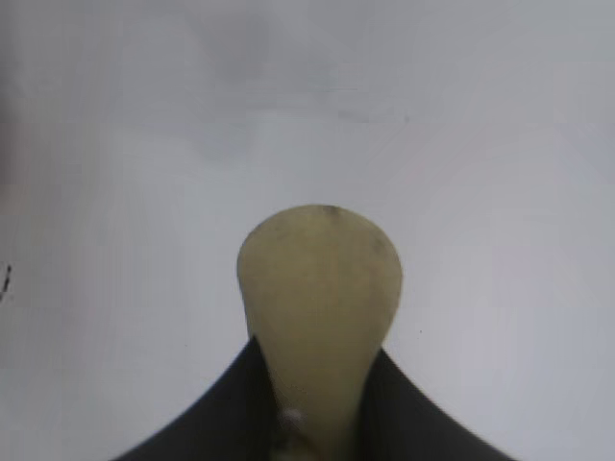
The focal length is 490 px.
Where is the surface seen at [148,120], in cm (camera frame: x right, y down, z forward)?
(-10.6, -6.5, 32.3)

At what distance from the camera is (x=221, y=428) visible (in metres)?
0.07

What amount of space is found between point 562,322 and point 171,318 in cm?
25.3

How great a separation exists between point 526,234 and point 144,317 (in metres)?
0.25

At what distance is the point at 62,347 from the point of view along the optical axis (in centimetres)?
32.7

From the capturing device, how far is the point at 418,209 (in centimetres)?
32.0

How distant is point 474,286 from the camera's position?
31.9cm

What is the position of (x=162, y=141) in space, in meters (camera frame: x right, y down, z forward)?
(-0.097, -0.051, 0.323)

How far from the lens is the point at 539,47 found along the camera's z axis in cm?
31.6

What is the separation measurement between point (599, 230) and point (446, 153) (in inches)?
4.26

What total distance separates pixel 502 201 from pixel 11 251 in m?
0.32

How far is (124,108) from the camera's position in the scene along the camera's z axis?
12.75 inches

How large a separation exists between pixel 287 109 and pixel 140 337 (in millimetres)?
178

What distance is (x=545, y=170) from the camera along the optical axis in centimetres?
31.7

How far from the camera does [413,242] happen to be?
320mm

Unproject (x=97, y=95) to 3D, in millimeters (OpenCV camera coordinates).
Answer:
(-139, -81, 324)

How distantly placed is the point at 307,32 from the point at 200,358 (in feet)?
0.74

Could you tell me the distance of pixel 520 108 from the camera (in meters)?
0.32
